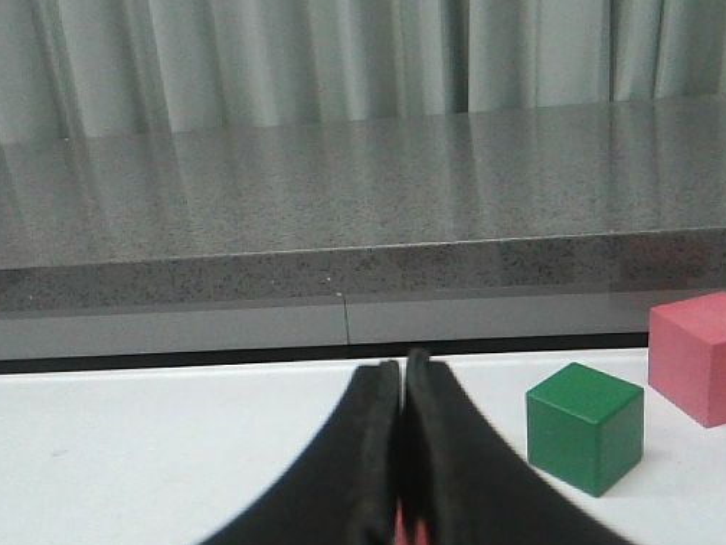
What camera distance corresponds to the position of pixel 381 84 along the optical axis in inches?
45.63

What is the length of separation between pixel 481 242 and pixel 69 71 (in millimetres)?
929

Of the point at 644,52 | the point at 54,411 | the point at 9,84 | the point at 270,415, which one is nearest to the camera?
the point at 270,415

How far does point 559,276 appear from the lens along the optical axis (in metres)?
0.535

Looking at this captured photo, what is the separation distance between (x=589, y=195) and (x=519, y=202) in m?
0.064

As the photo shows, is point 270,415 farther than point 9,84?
No

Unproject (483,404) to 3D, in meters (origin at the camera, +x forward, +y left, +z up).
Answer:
(0.505, -0.086, -0.094)

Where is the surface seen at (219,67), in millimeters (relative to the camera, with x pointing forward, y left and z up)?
(1188, 239, 344)

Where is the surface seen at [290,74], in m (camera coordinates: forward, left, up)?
(1.167, 0.120, 0.328)

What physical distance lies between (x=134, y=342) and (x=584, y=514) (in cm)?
57.7

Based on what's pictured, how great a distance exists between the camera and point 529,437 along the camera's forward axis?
1.408 ft

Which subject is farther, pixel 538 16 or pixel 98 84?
pixel 98 84

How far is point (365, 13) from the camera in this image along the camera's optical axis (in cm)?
110.6

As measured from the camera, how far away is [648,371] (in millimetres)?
497

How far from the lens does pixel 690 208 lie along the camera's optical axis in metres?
0.550

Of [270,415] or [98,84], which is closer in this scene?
[270,415]

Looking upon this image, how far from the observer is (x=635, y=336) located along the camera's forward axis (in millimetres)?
553

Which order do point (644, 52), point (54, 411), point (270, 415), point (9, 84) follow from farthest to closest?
point (9, 84), point (644, 52), point (54, 411), point (270, 415)

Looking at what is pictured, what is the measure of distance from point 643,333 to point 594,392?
0.168 m

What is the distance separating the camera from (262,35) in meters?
1.122

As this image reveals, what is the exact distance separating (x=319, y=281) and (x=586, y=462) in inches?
9.86

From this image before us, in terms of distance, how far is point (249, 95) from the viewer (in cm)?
118.6

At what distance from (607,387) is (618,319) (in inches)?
5.89
